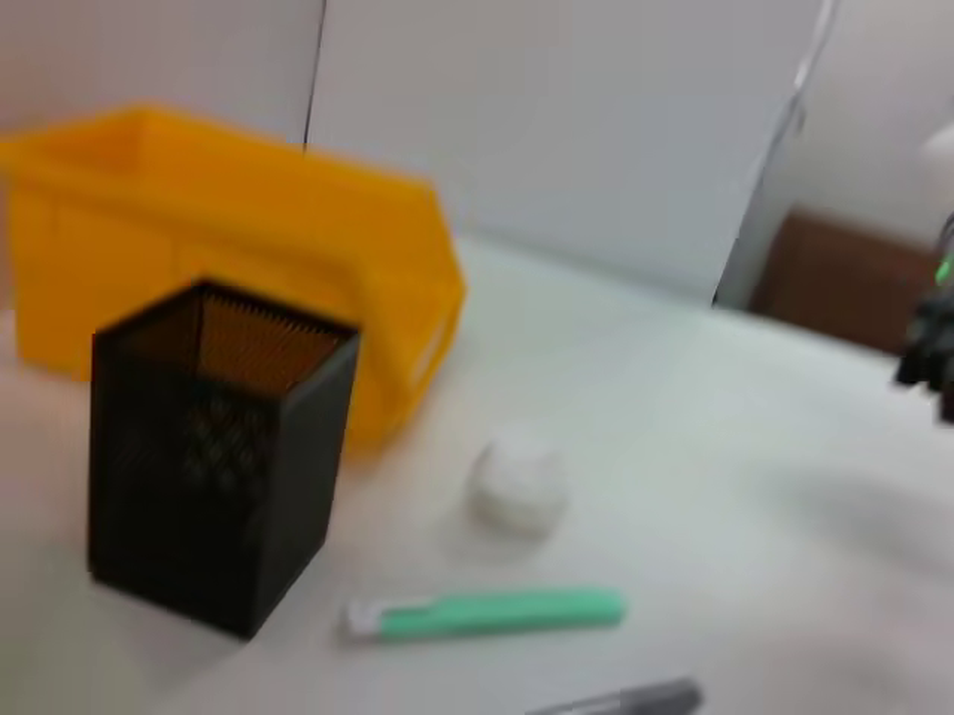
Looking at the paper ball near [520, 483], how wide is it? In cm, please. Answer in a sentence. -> The physical width of the paper ball near [520, 483] comes out to 4.8 centimetres.
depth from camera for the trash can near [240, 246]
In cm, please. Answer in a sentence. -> The distance between the lens and the trash can near [240, 246] is 41.7 centimetres.
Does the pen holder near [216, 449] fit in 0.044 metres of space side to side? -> no
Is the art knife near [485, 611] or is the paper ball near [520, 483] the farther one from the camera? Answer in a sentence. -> Comparing how far the art knife near [485, 611] and the paper ball near [520, 483] are from the camera, the farther is the paper ball.
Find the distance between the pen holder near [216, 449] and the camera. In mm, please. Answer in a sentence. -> The camera sees the pen holder near [216, 449] at a depth of 312 millimetres.
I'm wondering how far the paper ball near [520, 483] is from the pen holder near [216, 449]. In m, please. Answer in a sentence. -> The distance from the pen holder near [216, 449] to the paper ball near [520, 483] is 0.171 metres.
